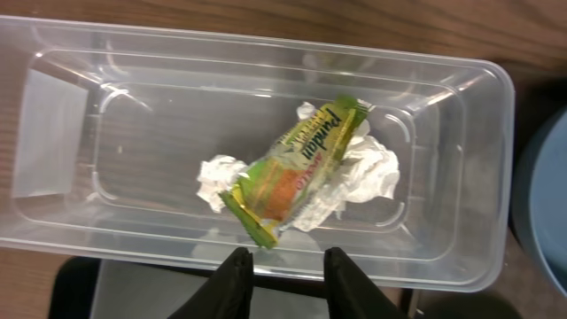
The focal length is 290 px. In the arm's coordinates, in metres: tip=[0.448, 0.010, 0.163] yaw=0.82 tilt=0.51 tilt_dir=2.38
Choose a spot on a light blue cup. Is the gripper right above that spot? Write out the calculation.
Light blue cup: at (534, 238)
Spot straight below the gripper: (282, 214)
Gap right in the image ≈ 0.188 m
Gap up in the image ≈ -0.016 m
Image right, in the arm's axes = (cos(yaw), sin(yaw)) = (cos(0.82), sin(0.82)) = (0.682, 0.731)
Image up, in the arm's axes = (-sin(yaw), cos(yaw)) = (-0.731, 0.682)
Move = gap right × image right + gap up × image up = 0.188 × (0.682, 0.731) + (-0.016) × (-0.731, 0.682) = (0.140, 0.127) m
New position = tip + move = (0.448, 0.010) + (0.140, 0.127) = (0.588, 0.137) m
Length of the move = √(0.140² + 0.127²) = 0.189 m
Lined up (within 0.02 m)? 0.189 ≥ 0.02, so no
